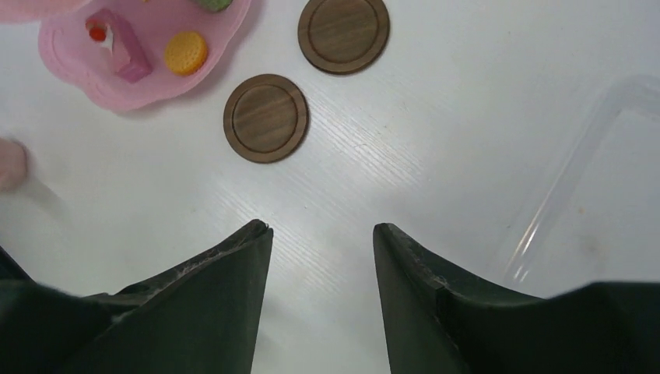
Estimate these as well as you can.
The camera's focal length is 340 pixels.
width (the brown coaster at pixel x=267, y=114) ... 0.088 m
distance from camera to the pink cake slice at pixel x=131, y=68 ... 0.343 m
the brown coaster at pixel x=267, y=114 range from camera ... 0.336 m
